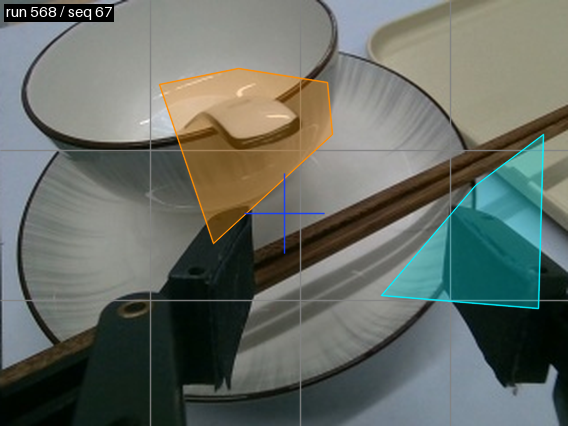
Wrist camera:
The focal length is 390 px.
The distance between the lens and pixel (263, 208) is 18.0 centimeters.
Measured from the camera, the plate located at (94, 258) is 16.8 centimeters away.
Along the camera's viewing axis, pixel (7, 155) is 23.8 centimeters out.
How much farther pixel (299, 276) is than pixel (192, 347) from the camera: 8.5 centimeters.
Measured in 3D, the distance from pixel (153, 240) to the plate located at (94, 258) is 2.4 centimeters.
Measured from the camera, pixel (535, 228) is 15.9 centimeters away.
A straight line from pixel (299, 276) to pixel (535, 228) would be 10.4 centimeters long.
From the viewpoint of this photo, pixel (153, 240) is 17.7 centimeters away.
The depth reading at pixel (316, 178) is 18.6 centimeters.
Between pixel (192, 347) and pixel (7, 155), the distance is 22.9 centimeters.
